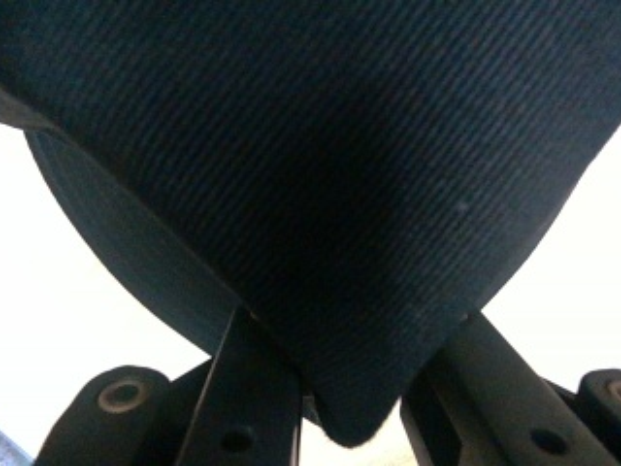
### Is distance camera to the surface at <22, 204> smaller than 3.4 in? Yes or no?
No

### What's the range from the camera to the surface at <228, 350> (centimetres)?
6.9 cm

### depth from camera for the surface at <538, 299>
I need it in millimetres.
199 mm

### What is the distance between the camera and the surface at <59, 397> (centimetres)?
20.4 cm

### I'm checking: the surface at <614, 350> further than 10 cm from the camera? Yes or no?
Yes

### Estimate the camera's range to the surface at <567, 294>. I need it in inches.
7.8 in

